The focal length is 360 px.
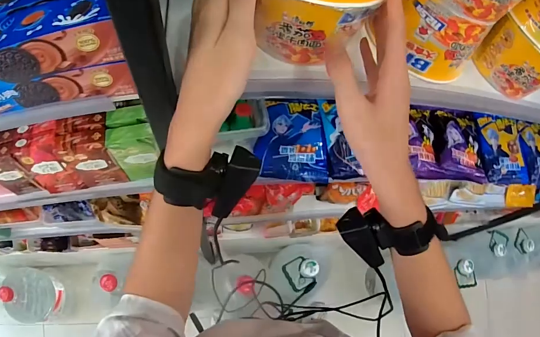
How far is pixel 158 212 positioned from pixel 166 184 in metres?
0.037

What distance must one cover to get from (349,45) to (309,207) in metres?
0.568

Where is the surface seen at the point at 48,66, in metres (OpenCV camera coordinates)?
(-0.196, -0.102, 0.272)

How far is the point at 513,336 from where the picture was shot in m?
1.591

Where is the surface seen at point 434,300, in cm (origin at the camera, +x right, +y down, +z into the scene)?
(18.2, 13.7, 34.3)

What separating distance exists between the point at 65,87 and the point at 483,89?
501 mm

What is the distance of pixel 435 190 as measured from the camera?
943 millimetres

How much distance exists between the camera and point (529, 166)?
0.683 m

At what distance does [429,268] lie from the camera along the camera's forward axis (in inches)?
13.47

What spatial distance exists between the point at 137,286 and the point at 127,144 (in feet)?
0.739

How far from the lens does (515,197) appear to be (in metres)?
1.017

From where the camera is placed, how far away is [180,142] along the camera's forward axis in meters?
0.286

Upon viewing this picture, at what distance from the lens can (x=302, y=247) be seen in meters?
1.226

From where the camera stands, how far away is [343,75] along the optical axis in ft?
0.958

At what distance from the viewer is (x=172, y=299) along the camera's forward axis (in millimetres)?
351

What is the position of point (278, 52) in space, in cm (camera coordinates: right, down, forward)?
(0.9, -12.4, 36.6)

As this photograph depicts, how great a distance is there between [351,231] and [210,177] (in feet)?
0.475
